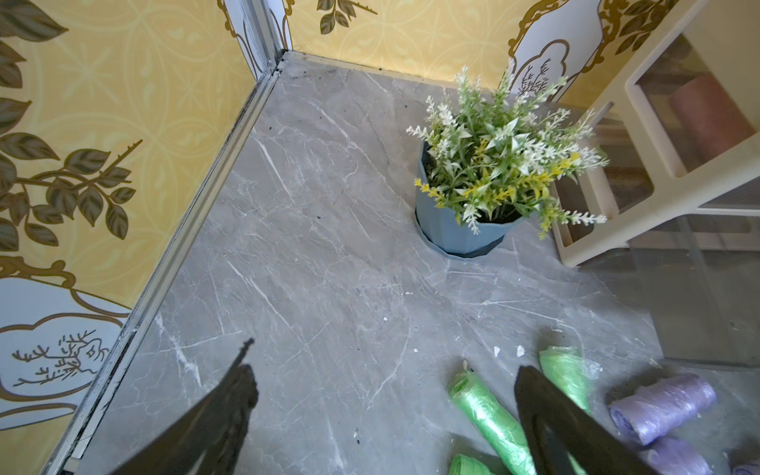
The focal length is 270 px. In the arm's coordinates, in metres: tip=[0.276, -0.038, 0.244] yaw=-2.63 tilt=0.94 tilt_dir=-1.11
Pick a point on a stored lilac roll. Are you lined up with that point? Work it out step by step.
Stored lilac roll: pixel (663, 404)
Going straight down, the gripper lands at: (369, 376)
Error right in the picture ~ 0.308 m
Error up in the picture ~ -0.026 m
Picture right, in the arm's axes = (cos(yaw), sin(yaw)) = (cos(-2.63), sin(-2.63)) = (-0.872, -0.490)
Picture up, in the arm's axes = (-sin(yaw), cos(yaw)) = (0.490, -0.872)
Move = error right * picture right + error up * picture up = 0.308 * (-0.872, -0.490) + (-0.026) * (0.490, -0.872) = (-0.281, -0.128) m
New position = tip + move = (0.276, -0.038) + (-0.281, -0.128) = (-0.005, -0.166) m
Distance to move = sqrt((-0.281)**2 + (-0.128)**2) = 0.309 m
Lined up (within 0.02 m)? 0.309 >= 0.02, so no
